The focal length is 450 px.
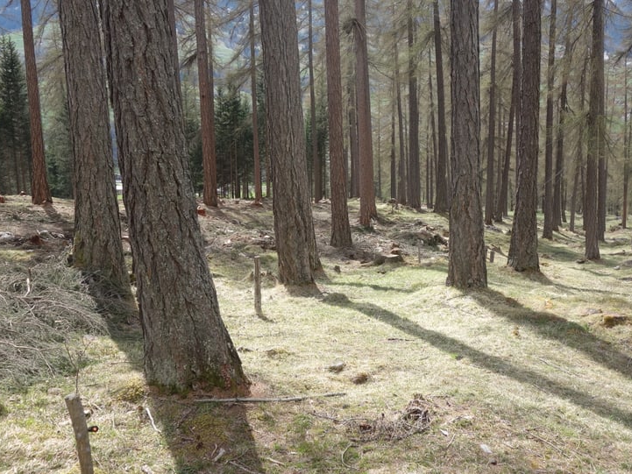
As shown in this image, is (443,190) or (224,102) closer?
(443,190)

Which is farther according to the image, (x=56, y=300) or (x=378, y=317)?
(x=378, y=317)

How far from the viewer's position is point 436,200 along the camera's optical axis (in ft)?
71.8

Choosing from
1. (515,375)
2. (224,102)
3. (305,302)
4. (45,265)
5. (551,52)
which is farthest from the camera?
(224,102)

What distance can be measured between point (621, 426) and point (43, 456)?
4.28 meters

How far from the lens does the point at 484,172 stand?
1327 inches

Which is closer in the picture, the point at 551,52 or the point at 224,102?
the point at 551,52

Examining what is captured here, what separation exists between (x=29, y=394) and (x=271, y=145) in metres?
5.79

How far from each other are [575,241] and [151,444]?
22219 millimetres

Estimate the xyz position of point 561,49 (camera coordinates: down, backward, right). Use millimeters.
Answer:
(-7001, -16322, 9165)

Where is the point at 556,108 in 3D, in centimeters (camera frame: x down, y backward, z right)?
(-571, -1939, 1065)

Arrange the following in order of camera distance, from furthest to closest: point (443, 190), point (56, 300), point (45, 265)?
point (443, 190)
point (45, 265)
point (56, 300)

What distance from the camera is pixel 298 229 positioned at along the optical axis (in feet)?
27.7

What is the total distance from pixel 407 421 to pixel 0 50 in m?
32.8

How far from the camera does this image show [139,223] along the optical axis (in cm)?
356

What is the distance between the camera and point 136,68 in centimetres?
339

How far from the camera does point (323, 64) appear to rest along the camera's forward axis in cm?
2257

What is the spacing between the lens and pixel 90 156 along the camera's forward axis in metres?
6.52

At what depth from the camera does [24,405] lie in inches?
138

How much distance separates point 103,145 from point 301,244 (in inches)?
141

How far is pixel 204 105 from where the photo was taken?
15.9m

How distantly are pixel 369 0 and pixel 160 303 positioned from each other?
19165 mm

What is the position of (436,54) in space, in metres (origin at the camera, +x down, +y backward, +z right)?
(-7.54, -18.40, 5.02)
